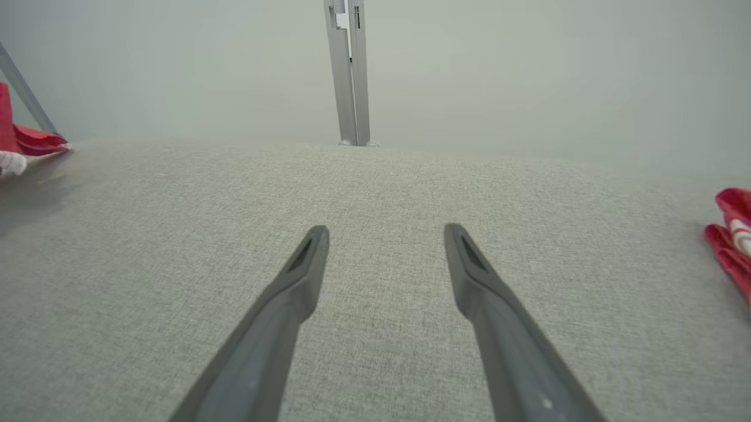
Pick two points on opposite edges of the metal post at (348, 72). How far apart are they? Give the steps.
Real size ≈ 7.5 cm
Opposite edges: (332, 74), (367, 71)
Apparent size = √((367 − 332)² + (74 − 71)²) = 35 px
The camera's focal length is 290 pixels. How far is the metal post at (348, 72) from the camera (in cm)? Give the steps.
Depth = focal length × real size / apparent size = 290 × 7.5 / 35 = 62.1 cm
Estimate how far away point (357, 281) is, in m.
0.18
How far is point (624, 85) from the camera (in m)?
0.49
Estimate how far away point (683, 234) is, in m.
0.21
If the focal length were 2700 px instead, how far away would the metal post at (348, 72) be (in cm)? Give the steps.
Depth = focal length × real size / apparent size = 2700 × 7.5 / 35 = 578.6 cm
